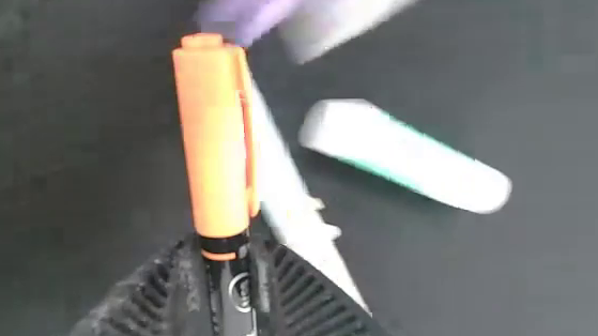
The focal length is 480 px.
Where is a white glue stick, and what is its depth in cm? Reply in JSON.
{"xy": [351, 131], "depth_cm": 19.3}
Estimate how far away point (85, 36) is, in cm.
16.8
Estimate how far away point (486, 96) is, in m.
0.226
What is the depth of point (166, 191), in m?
0.185
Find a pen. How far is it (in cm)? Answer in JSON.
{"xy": [211, 69], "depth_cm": 10.6}
